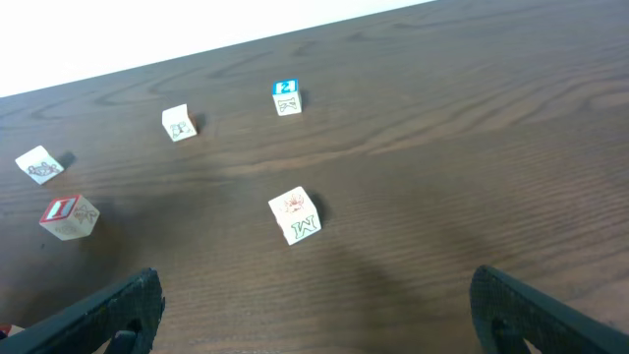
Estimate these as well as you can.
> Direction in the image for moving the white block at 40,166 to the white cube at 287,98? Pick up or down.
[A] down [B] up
[B]
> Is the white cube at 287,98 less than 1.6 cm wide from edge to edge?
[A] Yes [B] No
[B]
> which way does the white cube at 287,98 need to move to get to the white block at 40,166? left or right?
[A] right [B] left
[B]
